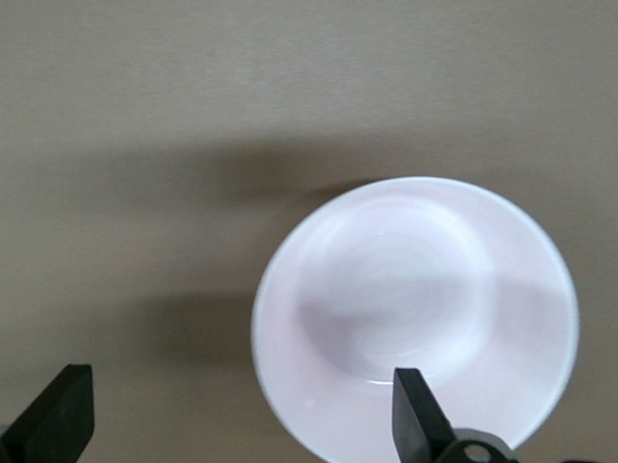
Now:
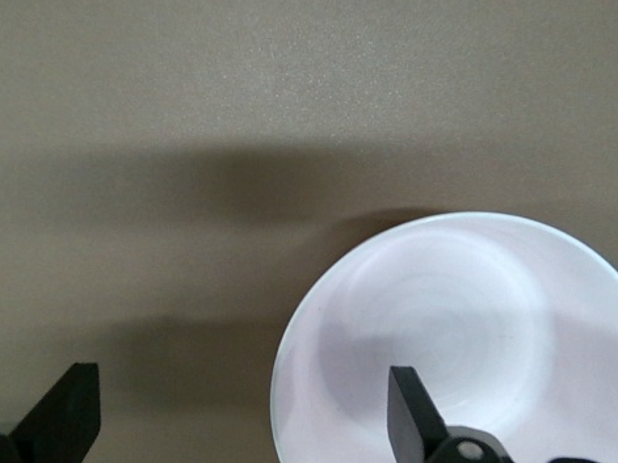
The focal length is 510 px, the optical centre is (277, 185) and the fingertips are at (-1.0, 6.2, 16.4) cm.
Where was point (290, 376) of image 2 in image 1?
[273, 329]
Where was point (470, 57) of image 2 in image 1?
[418, 47]
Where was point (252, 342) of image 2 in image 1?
[238, 305]
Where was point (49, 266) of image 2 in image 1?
[57, 251]
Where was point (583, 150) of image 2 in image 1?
[517, 123]
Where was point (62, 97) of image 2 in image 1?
[68, 95]
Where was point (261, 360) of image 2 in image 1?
[247, 319]
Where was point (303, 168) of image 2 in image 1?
[279, 149]
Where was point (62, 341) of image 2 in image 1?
[68, 317]
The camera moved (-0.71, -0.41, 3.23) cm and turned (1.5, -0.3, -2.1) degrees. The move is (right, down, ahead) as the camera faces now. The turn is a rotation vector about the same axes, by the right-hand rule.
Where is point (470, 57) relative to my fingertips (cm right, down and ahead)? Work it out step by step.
In image 1: (418, 47)
Lens distortion: small
Corrected for the turn = (418, 47) rotated by (-1.5, 0.3, 2.1) degrees = (425, 66)
Shift in x = 425 - 470 = -45 px
Pixels from centre = 425 - 277 = 148 px
Depth = (focal length × move right - pixels from centre × move ahead) / shift = (510 × (-0.71) - 148 × 3.23) / (-45) = (-362.1 - 478.04) / (-45) = -840.14 / (-45) = 18.7 cm
Right of the camera = (x - centre x) × depth / focal length = (470 - 277) × 18.7 / 510 = 7.1 cm
Down from the camera = (y - centre y) × depth / focal length = (57 - 185) × 18.7 / 510 = -4.7 cm
Offset = (right, down, depth) - fingertips = (7.1, -4.7, 18.7) - (-1.0, 6.2, 16.4) = (8.1, -10.9, 2.3) cm
Would closing now pinch that exact spot? no
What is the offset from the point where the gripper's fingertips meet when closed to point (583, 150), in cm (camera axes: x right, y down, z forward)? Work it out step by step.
In image 1: (517, 123)
Lens distortion: small
Corrected for the turn = (517, 123) rotated by (-1.5, 0.3, 2.1) degrees = (522, 145)
Shift in x = 522 - 583 = -61 px
Pixels from centre = 522 - 277 = 245 px
Depth = (focal length × move right - pixels from centre × move ahead) / shift = (510 × (-0.71) - 245 × 3.23) / (-61) = (-362.1 - 791.35) / (-61) = -1153.45 / (-61) = 18.9 cm
Right of the camera ≈ 11.5 cm
Down from the camera ≈ -1.3 cm
Offset = (right, down, depth) - fingertips = (11.5, -1.3, 18.9) - (-1.0, 6.2, 16.4) = (12.5, -7.5, 2.5) cm
Would closing now pinch that exact spot? no
